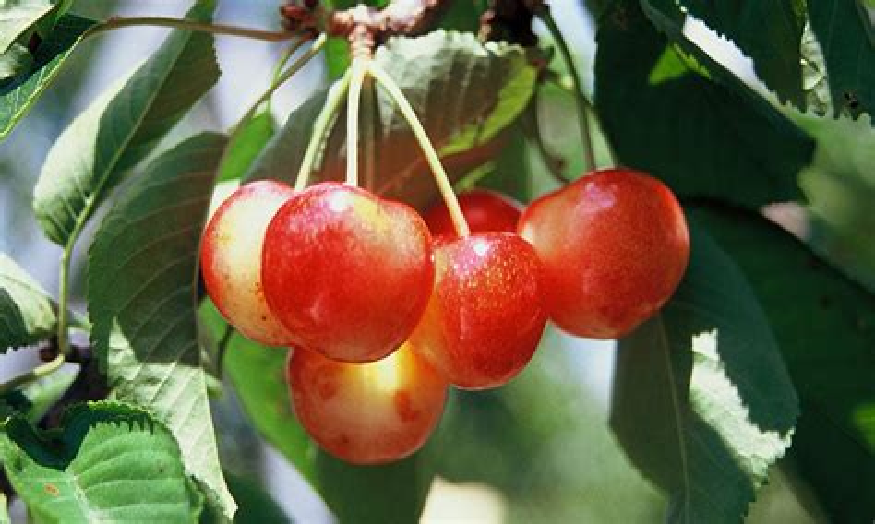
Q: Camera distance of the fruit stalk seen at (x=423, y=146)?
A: The camera is 0.304 metres from the fruit stalk seen at (x=423, y=146).
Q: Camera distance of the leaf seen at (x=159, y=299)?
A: The camera is 0.322 metres from the leaf seen at (x=159, y=299).
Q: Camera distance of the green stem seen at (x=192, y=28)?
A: The camera is 0.329 metres from the green stem seen at (x=192, y=28).
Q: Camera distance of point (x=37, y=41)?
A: The camera is 0.305 metres from point (x=37, y=41).
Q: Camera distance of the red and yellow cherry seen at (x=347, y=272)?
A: The camera is 0.280 metres from the red and yellow cherry seen at (x=347, y=272).
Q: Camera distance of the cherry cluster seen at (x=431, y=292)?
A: The camera is 0.288 metres from the cherry cluster seen at (x=431, y=292).
